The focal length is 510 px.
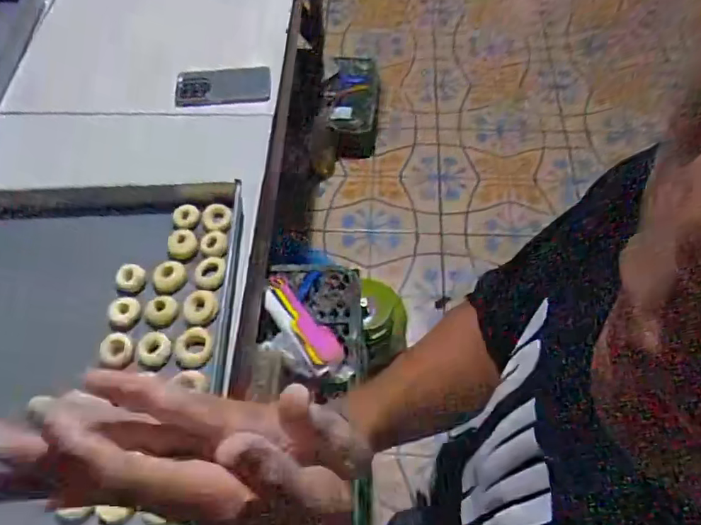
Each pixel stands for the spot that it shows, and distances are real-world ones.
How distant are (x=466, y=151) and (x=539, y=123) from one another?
370mm

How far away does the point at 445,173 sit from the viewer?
1.988 meters

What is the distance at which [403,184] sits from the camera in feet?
6.302

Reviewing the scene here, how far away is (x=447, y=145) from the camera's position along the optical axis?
2.029 meters

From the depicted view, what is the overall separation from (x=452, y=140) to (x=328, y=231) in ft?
2.110

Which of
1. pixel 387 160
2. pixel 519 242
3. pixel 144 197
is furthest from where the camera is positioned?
pixel 387 160

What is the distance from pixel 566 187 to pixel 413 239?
2.268 feet

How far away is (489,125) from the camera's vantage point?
208.9cm

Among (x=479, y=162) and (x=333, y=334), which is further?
(x=479, y=162)

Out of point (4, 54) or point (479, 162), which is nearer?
point (4, 54)

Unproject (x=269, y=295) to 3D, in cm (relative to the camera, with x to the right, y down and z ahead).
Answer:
(-13.6, 5.5, 86.3)

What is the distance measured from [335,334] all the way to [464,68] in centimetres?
165.6

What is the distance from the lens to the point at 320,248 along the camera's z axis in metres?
1.798

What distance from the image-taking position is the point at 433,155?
1992 mm

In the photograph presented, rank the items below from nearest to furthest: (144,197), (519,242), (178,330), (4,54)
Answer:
(178,330), (144,197), (4,54), (519,242)

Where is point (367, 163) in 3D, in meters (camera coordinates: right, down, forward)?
(0.066, -0.396, 2.045)

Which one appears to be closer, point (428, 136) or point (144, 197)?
point (144, 197)

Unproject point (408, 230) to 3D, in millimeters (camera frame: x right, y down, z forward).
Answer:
(211, -118, 1875)

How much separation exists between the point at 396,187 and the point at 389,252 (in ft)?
0.903

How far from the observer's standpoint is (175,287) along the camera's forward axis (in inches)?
27.01

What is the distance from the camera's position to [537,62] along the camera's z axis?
219.0cm

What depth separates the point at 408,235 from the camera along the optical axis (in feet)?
6.120

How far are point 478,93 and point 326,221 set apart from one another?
2.819ft
